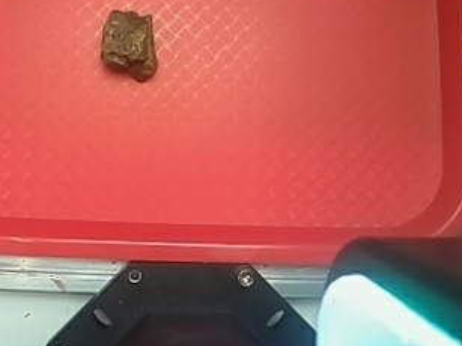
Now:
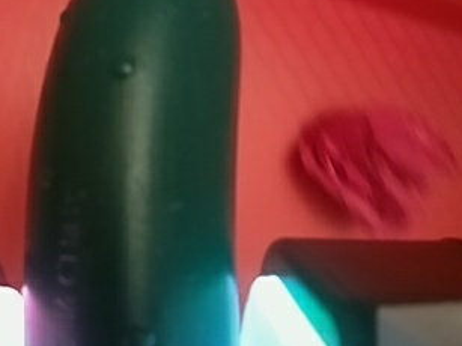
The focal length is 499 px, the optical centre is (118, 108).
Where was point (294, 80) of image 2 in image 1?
out of view
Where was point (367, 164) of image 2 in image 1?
out of view
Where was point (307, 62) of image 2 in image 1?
out of view
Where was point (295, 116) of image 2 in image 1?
out of view
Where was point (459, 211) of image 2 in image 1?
out of view
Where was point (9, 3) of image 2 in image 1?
out of view
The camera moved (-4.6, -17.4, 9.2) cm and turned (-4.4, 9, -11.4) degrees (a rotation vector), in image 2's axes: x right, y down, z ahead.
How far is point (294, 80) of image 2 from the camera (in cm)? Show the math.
Match in image 1: out of view, so can't triangulate
Depth ~ 21.6 cm
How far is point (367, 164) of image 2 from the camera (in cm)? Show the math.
Match in image 1: out of view, so can't triangulate
Depth ~ 19.4 cm
